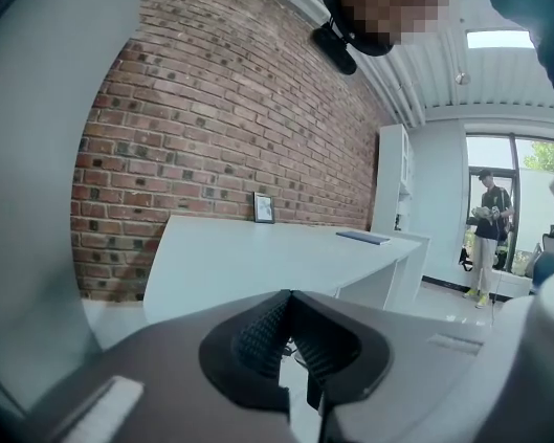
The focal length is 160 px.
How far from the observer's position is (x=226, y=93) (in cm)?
58.1

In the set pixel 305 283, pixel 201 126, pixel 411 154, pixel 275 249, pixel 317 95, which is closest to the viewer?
pixel 305 283

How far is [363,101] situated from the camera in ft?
4.017

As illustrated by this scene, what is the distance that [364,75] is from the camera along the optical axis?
3.957 ft

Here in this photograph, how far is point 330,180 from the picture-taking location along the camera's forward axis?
3.537 feet

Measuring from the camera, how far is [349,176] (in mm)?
1215

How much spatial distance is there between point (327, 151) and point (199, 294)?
112.0 cm

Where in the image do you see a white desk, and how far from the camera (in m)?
[263, 250], 0.329 m

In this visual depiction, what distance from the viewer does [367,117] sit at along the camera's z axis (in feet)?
4.231

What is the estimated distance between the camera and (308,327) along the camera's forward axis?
3.55 inches

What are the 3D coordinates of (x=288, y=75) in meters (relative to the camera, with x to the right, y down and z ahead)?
(0.055, -0.870, 0.728)

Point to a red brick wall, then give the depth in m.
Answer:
(213, 108), 0.568 m

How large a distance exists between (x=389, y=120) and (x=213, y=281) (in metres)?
2.682

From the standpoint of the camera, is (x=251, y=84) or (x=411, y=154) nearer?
(x=251, y=84)

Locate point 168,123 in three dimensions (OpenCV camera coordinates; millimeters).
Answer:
(-430, -375, 486)

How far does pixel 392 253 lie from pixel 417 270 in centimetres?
120.5

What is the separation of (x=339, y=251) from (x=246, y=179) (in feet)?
1.749

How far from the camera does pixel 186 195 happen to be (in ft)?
1.932

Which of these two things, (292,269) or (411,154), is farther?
(411,154)
